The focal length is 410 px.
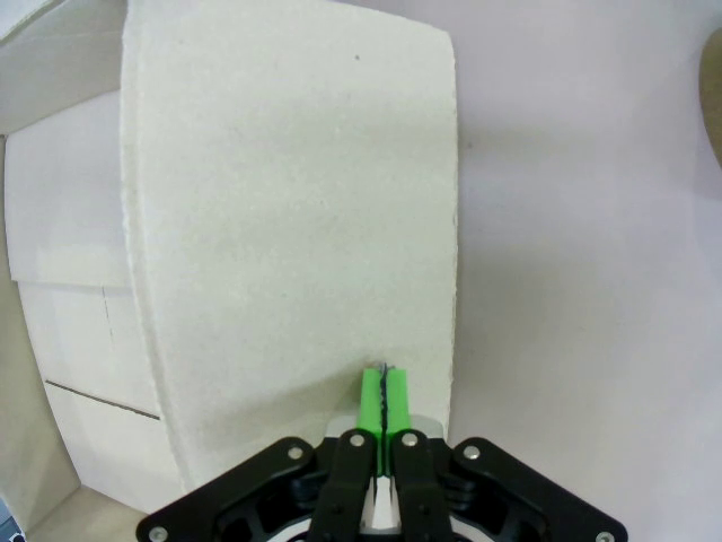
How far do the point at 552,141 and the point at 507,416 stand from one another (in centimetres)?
14.2

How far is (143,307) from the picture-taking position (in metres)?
0.10

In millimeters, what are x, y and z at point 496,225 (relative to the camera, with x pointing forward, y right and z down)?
(178, 63, -26)

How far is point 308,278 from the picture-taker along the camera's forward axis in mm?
127

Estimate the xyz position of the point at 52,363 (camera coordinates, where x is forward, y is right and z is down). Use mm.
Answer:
(266, -262, 70)

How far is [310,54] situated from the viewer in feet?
0.37

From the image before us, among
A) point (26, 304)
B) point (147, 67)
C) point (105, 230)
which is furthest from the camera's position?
point (26, 304)

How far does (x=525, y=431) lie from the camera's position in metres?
0.20

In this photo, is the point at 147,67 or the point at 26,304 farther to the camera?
the point at 26,304

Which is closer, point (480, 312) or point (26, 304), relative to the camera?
point (480, 312)

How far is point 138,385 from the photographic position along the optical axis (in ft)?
0.81

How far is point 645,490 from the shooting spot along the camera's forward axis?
19.2 centimetres

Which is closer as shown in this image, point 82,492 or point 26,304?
point 26,304

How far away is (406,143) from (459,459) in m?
0.11

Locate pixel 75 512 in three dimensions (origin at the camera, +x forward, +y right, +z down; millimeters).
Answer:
(268, -275, 222)

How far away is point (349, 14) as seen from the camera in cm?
11.8

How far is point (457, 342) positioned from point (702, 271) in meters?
0.14

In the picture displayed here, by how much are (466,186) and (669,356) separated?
5.82 inches

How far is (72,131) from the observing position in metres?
0.21

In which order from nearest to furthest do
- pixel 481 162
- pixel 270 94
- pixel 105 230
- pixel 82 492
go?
1. pixel 270 94
2. pixel 481 162
3. pixel 105 230
4. pixel 82 492

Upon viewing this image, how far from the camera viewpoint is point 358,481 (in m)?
0.09

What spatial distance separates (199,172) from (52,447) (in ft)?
1.17

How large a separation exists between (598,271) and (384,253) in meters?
0.11
